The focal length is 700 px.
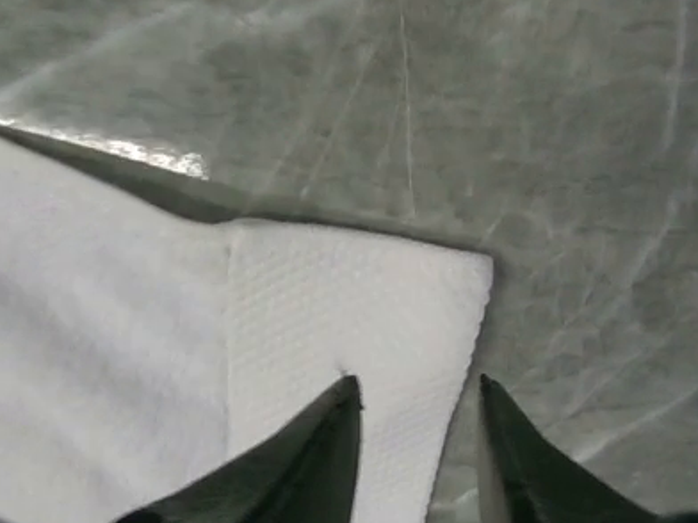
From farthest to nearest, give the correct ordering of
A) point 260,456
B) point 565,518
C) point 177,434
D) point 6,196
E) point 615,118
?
1. point 177,434
2. point 6,196
3. point 615,118
4. point 260,456
5. point 565,518

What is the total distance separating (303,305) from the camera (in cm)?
22.6

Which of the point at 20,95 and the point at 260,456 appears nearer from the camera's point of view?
the point at 260,456

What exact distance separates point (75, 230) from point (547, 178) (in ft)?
0.46

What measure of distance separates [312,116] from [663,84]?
9.7 centimetres

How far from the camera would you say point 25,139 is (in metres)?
0.21

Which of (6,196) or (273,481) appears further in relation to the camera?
(6,196)

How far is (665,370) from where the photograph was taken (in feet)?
0.73

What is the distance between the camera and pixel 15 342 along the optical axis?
243 mm

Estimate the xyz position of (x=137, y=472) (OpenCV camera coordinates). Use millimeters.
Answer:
(-77, 78, 265)

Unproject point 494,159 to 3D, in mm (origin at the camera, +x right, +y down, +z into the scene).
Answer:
(42, -29, 199)

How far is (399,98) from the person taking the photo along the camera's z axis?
19.5 centimetres

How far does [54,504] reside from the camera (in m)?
0.28

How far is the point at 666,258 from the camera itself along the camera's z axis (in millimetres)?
206

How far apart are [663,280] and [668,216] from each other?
0.071ft

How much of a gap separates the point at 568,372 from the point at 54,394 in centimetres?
17.7

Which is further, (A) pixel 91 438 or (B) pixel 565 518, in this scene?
(A) pixel 91 438

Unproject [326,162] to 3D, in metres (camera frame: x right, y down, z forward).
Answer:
(-0.006, -0.028, 0.205)

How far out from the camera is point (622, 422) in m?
0.23

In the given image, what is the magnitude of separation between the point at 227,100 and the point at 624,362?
5.86 inches

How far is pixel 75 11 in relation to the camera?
0.639 feet

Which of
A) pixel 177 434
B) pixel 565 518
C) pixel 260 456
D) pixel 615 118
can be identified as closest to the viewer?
pixel 565 518

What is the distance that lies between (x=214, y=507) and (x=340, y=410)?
1.76 inches
